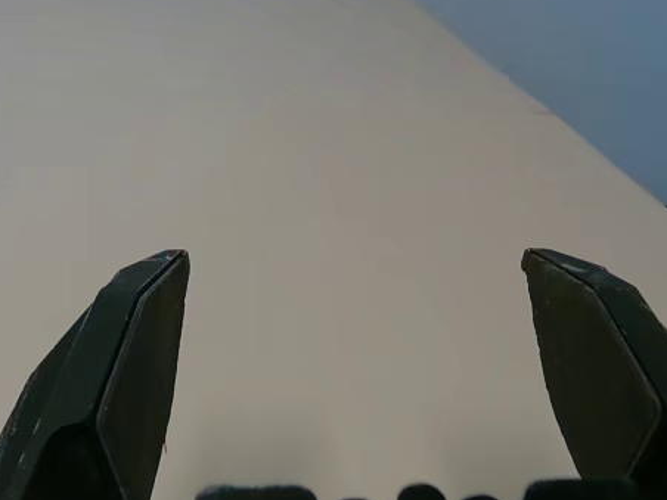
### i need the depth for the point at column 291, row 270
Use a full sentence.
Looking through the camera, the point at column 291, row 270 is about 253 mm away.

### Depth to the point at column 22, row 40, please. Use a full sentence.
The image puts the point at column 22, row 40 at a depth of 450 mm.

### ok so the point at column 531, row 453 and the point at column 151, row 233, which one is further away from the camera in this shot
Use a full sentence.
When the point at column 531, row 453 and the point at column 151, row 233 are compared by camera distance, the farther is the point at column 151, row 233.

### Can you measure the point at column 151, row 233 to the point at column 654, row 28? Use a full sentence.
The actual distance between the point at column 151, row 233 and the point at column 654, row 28 is close to 1116 mm.

### Find how much deeper the point at column 654, row 28 is than the point at column 151, row 78 in this image. Use a full sentence.
The point at column 654, row 28 is more remote from the camera than the point at column 151, row 78 by 650 mm.

### Please tell me the depth of the point at column 363, row 244 as seen from the camera. Use a full sentence.
The camera is separated from the point at column 363, row 244 by 276 mm.

